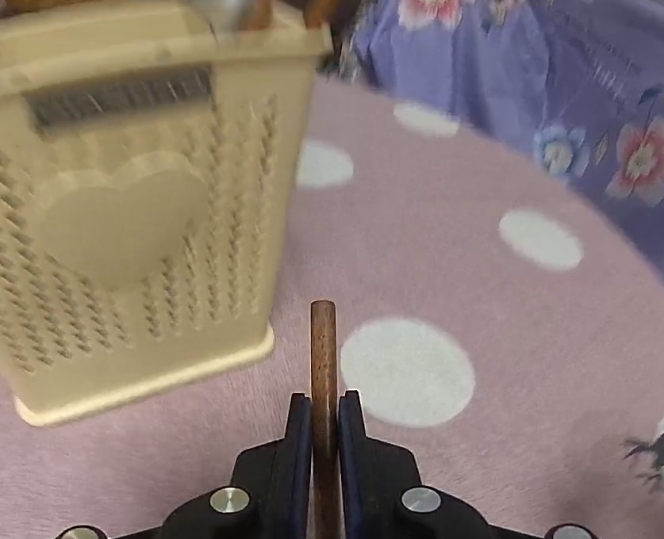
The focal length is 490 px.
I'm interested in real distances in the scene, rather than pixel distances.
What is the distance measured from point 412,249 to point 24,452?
0.26 m

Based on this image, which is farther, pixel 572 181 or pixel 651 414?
pixel 572 181

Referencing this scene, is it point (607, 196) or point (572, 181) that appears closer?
point (607, 196)

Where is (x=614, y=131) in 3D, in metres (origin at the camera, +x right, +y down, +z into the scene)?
(0.491, -0.242, 0.721)

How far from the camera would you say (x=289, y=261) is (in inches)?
11.52

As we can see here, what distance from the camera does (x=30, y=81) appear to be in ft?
0.32

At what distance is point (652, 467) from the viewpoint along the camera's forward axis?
0.21m

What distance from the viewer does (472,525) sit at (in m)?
0.07

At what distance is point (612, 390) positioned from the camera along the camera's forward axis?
251 millimetres

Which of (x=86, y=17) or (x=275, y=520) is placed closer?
(x=275, y=520)

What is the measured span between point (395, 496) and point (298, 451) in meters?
0.03

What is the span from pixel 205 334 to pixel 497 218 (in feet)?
0.83

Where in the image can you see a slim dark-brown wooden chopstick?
[325,353]

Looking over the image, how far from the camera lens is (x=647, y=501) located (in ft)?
0.64

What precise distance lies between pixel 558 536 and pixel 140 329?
0.17 meters

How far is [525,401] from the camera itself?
23.9 cm

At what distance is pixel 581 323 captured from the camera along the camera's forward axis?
0.957 feet

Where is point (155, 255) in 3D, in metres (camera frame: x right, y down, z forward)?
(-0.061, -0.005, 0.161)
